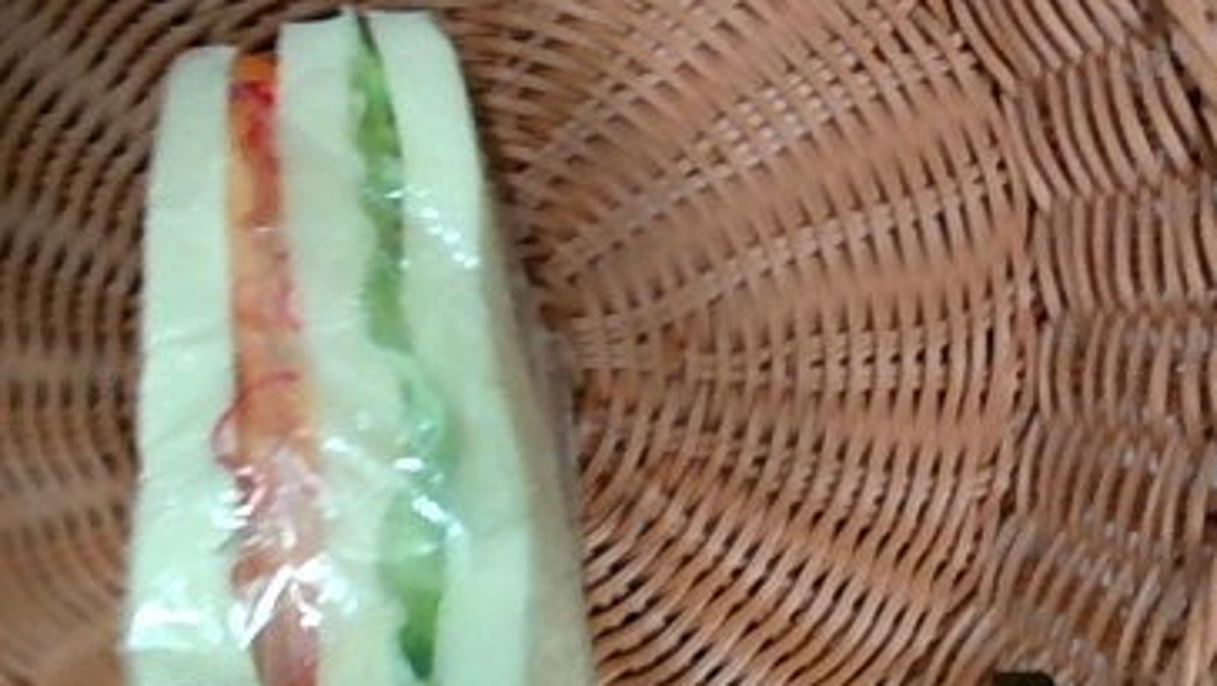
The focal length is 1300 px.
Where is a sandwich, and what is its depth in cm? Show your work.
Pixel: (349, 443)
Edges: (128, 554), (573, 507)
Size in the image = √((573 − 128)² + (554 − 507)²) = 447 px
Real size ≈ 5.4 cm
Distance = focal length × real size / size in the image = 1300 × 5.4 / 447 = 15.7 cm
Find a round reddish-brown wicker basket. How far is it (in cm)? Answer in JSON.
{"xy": [884, 105], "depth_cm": 23.8}
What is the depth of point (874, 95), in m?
0.237
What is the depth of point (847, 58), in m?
0.236
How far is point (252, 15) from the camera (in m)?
0.229
